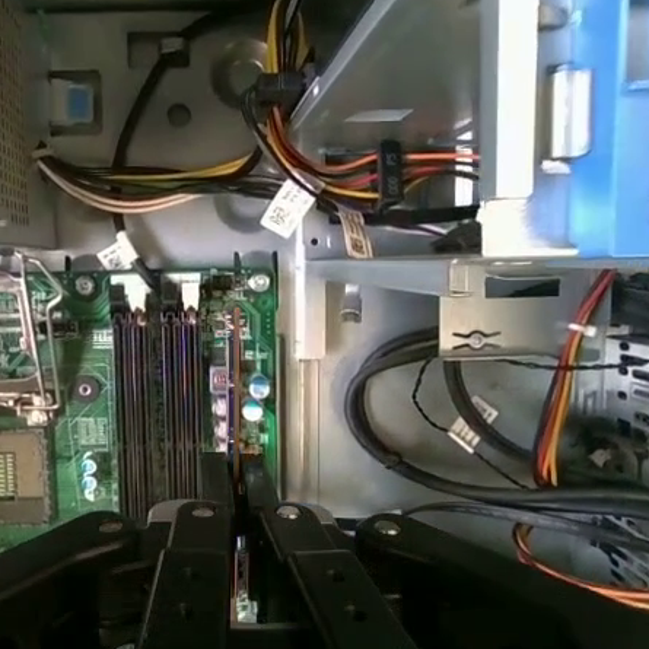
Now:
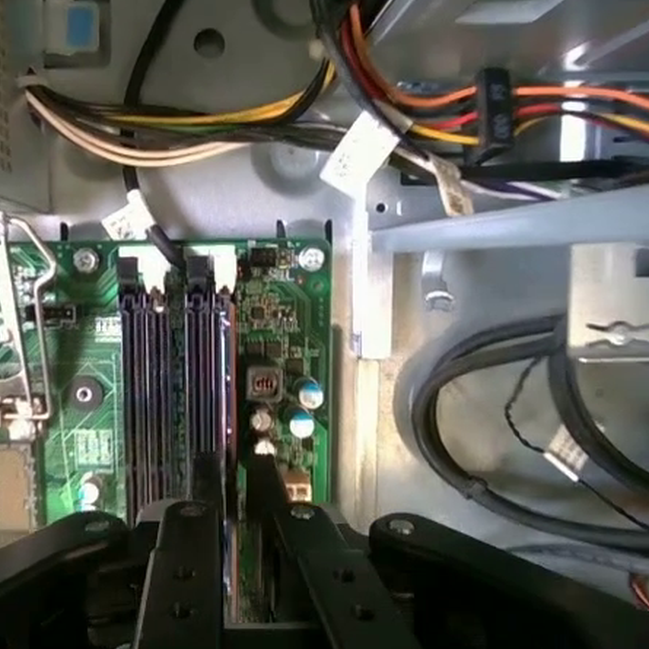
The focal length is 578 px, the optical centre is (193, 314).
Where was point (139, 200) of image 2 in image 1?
[125, 239]
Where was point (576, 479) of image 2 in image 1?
[472, 452]
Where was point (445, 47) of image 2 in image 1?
[345, 132]
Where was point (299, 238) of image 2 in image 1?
[250, 266]
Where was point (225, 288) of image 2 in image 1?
[191, 307]
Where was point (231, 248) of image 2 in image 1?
[197, 275]
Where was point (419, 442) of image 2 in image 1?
[350, 425]
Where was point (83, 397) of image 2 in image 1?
[84, 392]
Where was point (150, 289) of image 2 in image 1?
[134, 308]
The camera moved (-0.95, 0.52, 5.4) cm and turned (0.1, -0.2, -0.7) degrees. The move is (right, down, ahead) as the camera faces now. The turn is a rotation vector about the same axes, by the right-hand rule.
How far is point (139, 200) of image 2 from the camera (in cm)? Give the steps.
Match in image 1: (125, 239)
Lens distortion: small
Corrected for the turn = (125, 239) rotated by (-0.1, 0.2, 0.7) degrees = (128, 239)
Shift in y = 239 - 200 = 39 px
Pixels from centre = 239 - 314 = -75 px
Depth = (focal length * move down - pixels from centre * move ahead) / shift = (578 * 0.52 - (-75) * 5.4) / 39 = (300.56 - (-405)) / 39 = 705.56 / 39 = 18.1 cm
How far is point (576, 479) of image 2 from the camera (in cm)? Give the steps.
Match in image 1: (472, 452)
Lens distortion: small
Corrected for the turn = (472, 452) rotated by (-0.1, 0.2, 0.7) degrees = (473, 457)
Shift in x = 473 - 576 = -103 px
Pixels from centre = 473 - 193 = 280 px
Depth = (focal length * move right - pixels from centre * move ahead) / shift = (578 * (-0.95) - 280 * 5.4) / (-103) = (-549.1 - 1512) / (-103) = -2061.1 / (-103) = 20.0 cm
